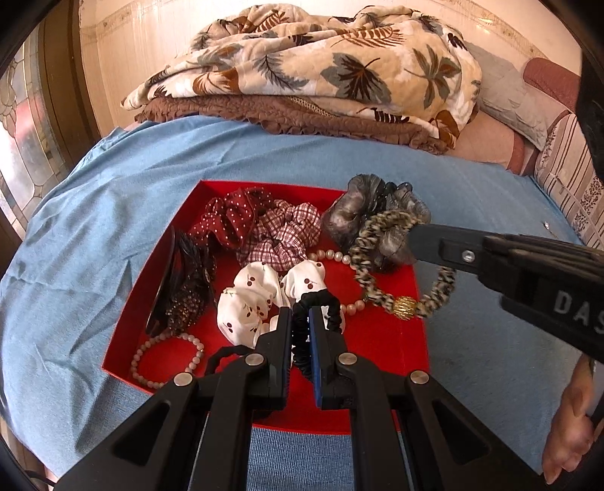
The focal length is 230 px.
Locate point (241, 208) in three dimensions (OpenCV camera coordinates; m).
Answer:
(-0.053, -0.041, 0.203)

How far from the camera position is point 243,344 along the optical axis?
5.79 inches

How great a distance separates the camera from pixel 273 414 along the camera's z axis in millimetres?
135

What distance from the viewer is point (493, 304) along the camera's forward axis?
20.1 centimetres

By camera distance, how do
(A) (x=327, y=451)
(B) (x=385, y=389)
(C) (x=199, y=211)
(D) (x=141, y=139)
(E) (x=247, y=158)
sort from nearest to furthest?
1. (B) (x=385, y=389)
2. (A) (x=327, y=451)
3. (C) (x=199, y=211)
4. (E) (x=247, y=158)
5. (D) (x=141, y=139)

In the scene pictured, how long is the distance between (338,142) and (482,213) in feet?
1.012

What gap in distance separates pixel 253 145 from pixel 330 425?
428 millimetres

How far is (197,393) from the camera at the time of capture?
64mm

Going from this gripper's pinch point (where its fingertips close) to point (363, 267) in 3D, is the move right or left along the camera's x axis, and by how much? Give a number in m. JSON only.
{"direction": "right", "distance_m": 0.034}

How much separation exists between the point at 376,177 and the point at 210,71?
0.458m

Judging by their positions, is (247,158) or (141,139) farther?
(141,139)

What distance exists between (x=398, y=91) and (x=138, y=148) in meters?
0.564

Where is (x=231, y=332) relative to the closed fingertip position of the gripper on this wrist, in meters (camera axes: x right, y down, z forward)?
(-0.046, 0.019, 0.015)

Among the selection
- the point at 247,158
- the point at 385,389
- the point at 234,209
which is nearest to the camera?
the point at 385,389

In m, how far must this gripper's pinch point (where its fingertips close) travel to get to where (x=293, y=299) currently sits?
0.038

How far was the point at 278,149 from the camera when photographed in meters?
0.374

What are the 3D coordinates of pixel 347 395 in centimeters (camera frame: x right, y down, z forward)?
(1.6, 4.7, 6.6)

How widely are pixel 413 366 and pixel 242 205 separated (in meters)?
0.196

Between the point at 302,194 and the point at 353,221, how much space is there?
0.074 metres

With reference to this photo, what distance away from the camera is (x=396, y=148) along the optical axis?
0.434 metres

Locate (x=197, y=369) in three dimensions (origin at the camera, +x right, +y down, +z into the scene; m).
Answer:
(-0.078, 0.089, 0.150)

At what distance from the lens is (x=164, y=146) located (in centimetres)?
38.8

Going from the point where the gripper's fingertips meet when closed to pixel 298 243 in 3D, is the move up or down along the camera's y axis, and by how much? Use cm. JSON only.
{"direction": "up", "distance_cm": 4.4}

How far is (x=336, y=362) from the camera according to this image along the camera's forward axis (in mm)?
78

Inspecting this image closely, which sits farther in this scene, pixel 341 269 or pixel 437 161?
pixel 437 161

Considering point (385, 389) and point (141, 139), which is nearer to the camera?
point (385, 389)

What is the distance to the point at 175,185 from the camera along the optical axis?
30.4 centimetres
